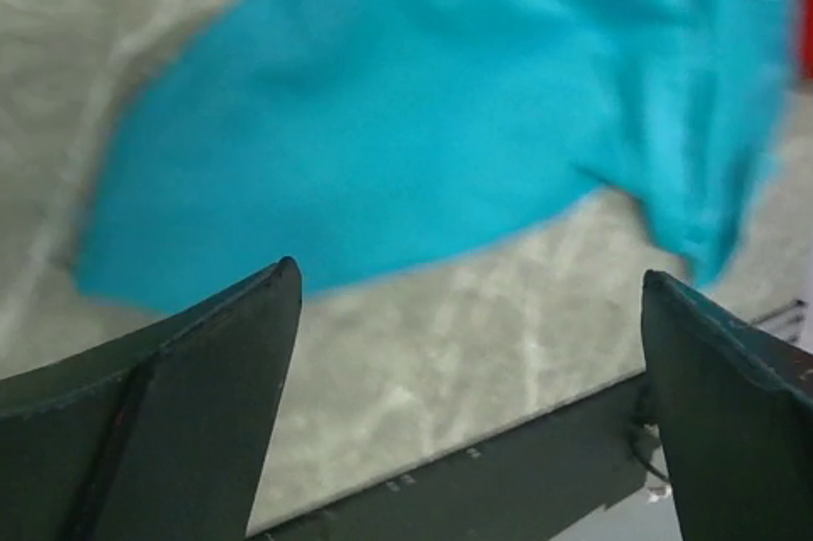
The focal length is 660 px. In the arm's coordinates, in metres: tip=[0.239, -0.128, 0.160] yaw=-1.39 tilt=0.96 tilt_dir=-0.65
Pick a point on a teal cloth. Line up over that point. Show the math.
Teal cloth: pixel (549, 14)
Where the gripper would land: (210, 172)
Error right in the picture: about 0.169 m
Error up in the picture: about 0.053 m
Picture right, in the arm's axes = (cos(yaw), sin(yaw)) = (cos(-1.39), sin(-1.39)) = (0.180, -0.984)
Picture up, in the arm's axes = (-sin(yaw), cos(yaw)) = (0.984, 0.180)
Move = error right * picture right + error up * picture up = 0.169 * (0.180, -0.984) + 0.053 * (0.984, 0.180) = (0.083, -0.157) m
Goal = tip + move = (0.239, -0.128) + (0.083, -0.157) = (0.322, -0.285) m
Distance to move = sqrt(0.083^2 + (-0.157)^2) = 0.178 m
Lined up before the move (within 0.02 m)? 0.178 >= 0.02, so no
